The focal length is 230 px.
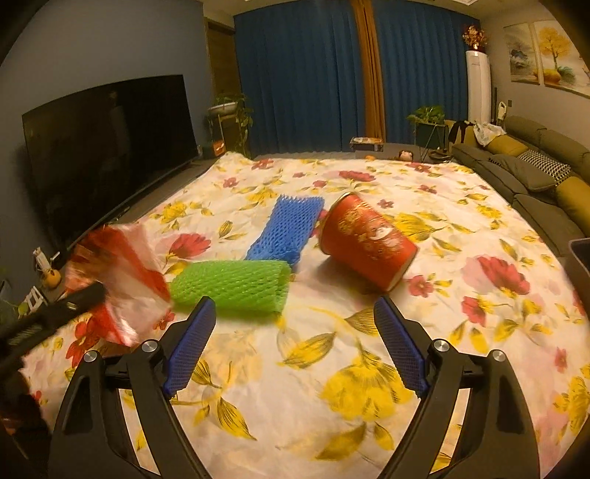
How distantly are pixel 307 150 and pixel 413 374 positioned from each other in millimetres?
3313

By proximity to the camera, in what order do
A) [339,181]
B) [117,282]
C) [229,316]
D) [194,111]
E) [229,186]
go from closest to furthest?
1. [117,282]
2. [229,316]
3. [339,181]
4. [229,186]
5. [194,111]

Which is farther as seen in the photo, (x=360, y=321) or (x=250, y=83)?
(x=250, y=83)

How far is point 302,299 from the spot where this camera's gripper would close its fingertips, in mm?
84

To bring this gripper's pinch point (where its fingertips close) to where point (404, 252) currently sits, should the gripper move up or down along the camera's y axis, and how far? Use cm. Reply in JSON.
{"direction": "up", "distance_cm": 2.7}

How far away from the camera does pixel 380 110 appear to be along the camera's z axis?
2.519 metres

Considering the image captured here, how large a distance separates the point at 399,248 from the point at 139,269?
21.1 centimetres

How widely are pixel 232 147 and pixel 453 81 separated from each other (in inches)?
120.07

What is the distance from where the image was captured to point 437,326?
161 millimetres

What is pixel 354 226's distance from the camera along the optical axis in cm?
19.5

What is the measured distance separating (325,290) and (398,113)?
3.172 m

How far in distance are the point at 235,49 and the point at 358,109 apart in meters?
2.005

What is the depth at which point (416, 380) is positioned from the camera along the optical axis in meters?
0.061

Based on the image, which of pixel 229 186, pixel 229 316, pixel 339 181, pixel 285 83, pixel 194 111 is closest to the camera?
pixel 229 316

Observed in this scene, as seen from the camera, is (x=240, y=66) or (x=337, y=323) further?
(x=240, y=66)

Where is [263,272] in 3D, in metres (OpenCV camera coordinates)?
(-0.026, 0.027, 0.198)

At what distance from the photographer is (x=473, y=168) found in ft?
4.839

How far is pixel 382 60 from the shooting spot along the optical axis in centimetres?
209.2

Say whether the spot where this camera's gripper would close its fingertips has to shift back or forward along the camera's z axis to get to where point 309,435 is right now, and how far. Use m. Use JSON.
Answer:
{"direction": "back", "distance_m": 0.020}

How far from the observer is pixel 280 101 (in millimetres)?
2749

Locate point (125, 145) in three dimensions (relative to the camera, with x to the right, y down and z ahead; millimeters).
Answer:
(-1114, -635, 1106)

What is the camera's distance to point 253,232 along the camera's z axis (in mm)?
317

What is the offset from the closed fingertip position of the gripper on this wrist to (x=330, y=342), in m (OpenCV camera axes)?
(0.029, 0.044, 0.040)

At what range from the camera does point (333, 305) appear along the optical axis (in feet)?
0.656

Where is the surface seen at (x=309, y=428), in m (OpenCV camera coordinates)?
(0.011, 0.124, 0.113)

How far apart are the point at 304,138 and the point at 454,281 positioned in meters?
3.173

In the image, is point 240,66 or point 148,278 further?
point 240,66
